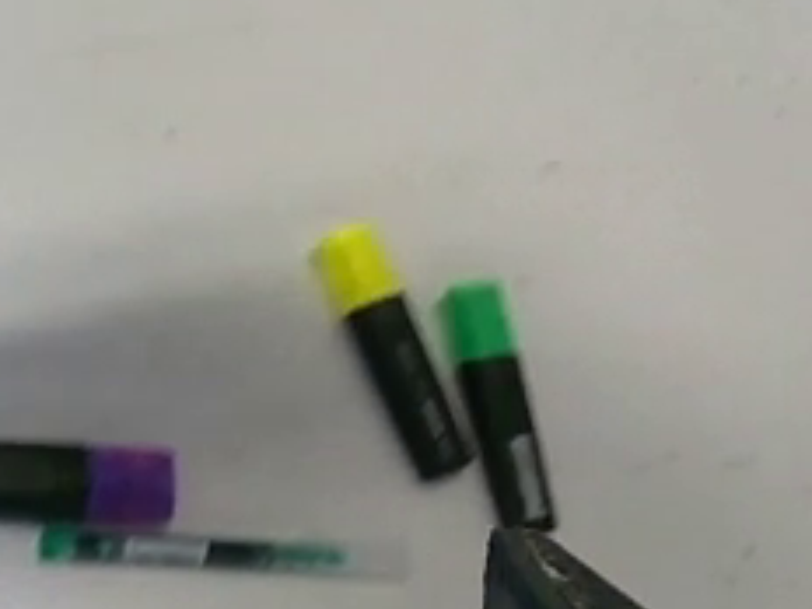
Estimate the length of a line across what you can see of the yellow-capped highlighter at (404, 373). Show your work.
True span: about 10.5 cm
Edges: (334, 232), (453, 470)
Apparent span = sqrt((453 - 334)^2 + (470 - 232)^2) = 266 px
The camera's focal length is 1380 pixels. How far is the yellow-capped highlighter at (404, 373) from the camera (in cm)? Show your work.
Distance from the camera = focal length * true span / apparent span = 1380 * 10.5 / 266 = 54.5 cm
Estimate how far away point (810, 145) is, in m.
0.684
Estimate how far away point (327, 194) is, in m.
0.568
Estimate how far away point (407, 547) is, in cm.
52.9
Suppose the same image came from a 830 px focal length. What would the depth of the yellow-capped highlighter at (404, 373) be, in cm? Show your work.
Distance from the camera = focal length * true span / apparent span = 830 * 10.5 / 266 = 32.8 cm
